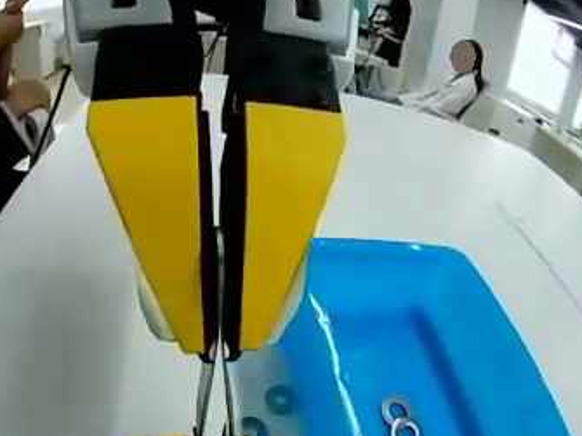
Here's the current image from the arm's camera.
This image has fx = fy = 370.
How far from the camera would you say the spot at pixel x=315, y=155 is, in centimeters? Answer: 7.0cm
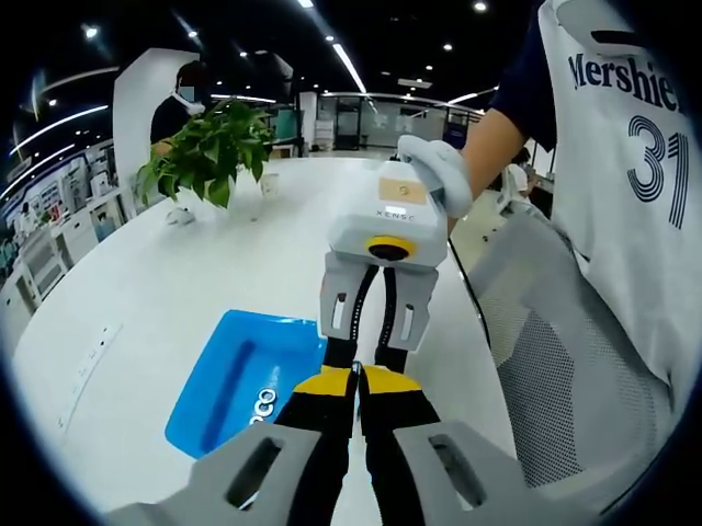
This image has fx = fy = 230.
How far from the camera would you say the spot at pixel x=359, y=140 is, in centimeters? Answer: 563.2cm
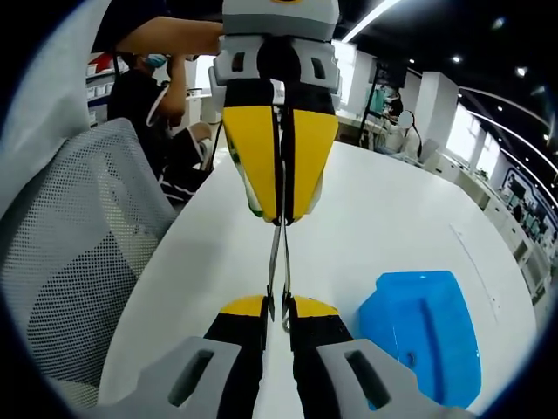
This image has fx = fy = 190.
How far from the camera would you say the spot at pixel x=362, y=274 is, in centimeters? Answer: 19.6cm
